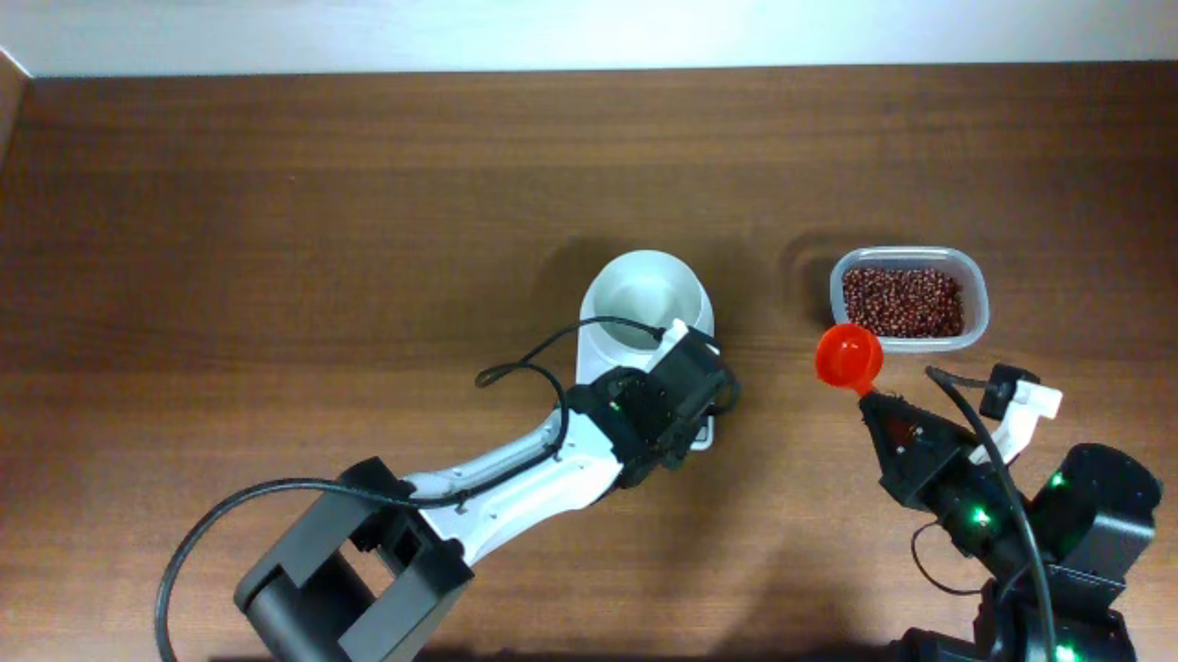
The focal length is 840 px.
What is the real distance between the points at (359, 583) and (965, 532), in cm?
42.6
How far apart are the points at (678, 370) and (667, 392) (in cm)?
2.0
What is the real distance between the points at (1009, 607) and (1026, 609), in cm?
1.4
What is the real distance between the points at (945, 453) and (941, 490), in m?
0.04
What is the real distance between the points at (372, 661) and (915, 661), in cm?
46.7
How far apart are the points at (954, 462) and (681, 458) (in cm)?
25.6
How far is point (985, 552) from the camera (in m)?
0.61
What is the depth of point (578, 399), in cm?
62.1
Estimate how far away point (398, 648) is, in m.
0.44
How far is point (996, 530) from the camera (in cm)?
59.3
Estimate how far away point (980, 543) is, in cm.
60.6
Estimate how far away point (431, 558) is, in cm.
44.7
